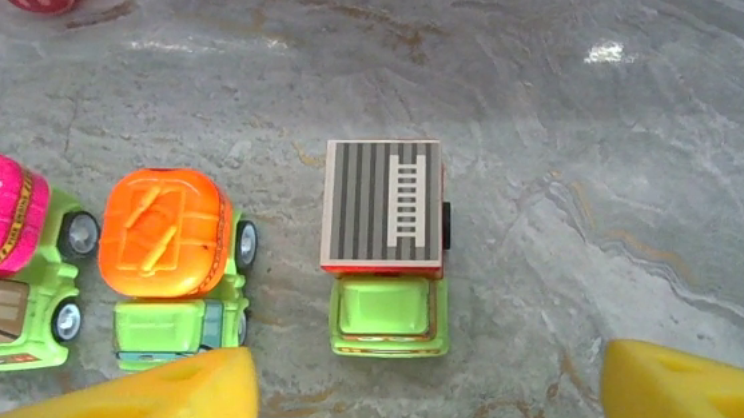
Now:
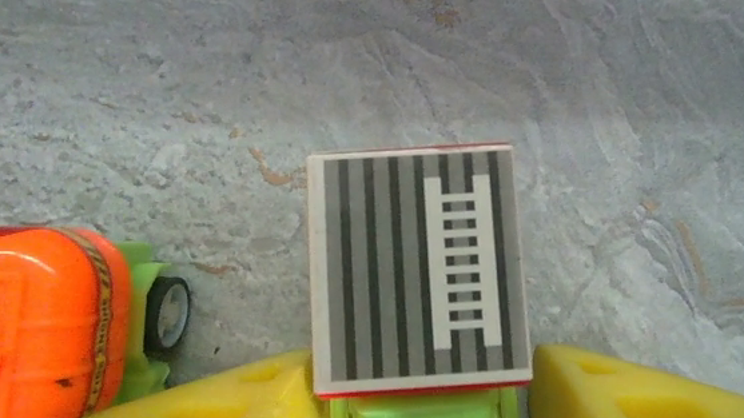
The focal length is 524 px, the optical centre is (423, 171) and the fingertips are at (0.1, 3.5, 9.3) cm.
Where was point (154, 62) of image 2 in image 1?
[231, 90]
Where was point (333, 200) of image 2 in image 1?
[339, 165]
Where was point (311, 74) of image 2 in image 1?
[332, 95]
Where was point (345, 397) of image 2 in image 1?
[336, 269]
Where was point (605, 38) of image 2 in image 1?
[522, 67]
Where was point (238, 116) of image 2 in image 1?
[285, 123]
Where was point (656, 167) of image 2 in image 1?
[558, 148]
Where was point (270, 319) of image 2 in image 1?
[304, 249]
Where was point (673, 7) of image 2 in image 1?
[568, 47]
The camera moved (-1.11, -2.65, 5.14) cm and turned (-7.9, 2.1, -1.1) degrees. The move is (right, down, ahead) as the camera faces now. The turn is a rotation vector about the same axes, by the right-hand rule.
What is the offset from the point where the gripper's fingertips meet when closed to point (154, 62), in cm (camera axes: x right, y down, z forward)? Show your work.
Match in image 1: (231, 90)
Lens distortion: small
Without the rotation = (231, 90) rotated by (7.9, -2.1, 1.1) degrees = (205, 8)
Disparity in y = 8 - 62 = -54 px
Pixels from centre = 8 - 171 = -163 px
Depth = (focal length · move down - pixels from centre · move ahead) / disparity = (524 · (-2.65) - (-163) · 5.14) / (-54) = (-1388.6 - (-837.82)) / (-54) = -550.78 / (-54) = 10.2 cm
Right of the camera = (x - centre x) · depth / focal length = (154 - 423) · 10.2 / 524 = -5.2 cm
Down from the camera = (y - centre y) · depth / focal length = (62 - 171) · 10.2 / 524 = -2.1 cm
From the fingertips = (right, down, depth) - fingertips = (-5.2, -2.1, 10.2) - (0.1, 3.5, 9.3) = (-5.3, -5.6, 0.9) cm
Is that point where the fingertips would close? no
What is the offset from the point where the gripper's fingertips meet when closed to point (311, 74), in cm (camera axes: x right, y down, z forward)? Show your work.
Match in image 1: (332, 95)
Lens distortion: small
Without the rotation = (332, 95) rotated by (7.9, -2.1, 1.1) degrees = (311, 16)
Disparity in y = 16 - 74 = -58 px
Pixels from centre = 16 - 171 = -155 px
Depth = (focal length · move down - pixels from centre · move ahead) / disparity = (524 · (-2.65) - (-155) · 5.14) / (-58) = (-1388.6 - (-796.7)) / (-58) = -591.9 / (-58) = 10.2 cm
Right of the camera = (x - centre x) · depth / focal length = (311 - 423) · 10.2 / 524 = -2.2 cm
Down from the camera = (y - centre y) · depth / focal length = (74 - 171) · 10.2 / 524 = -1.9 cm
From the fingertips = (right, down, depth) - fingertips = (-2.2, -1.9, 10.2) - (0.1, 3.5, 9.3) = (-2.3, -5.4, 0.9) cm
Is that point where the fingertips would close? no
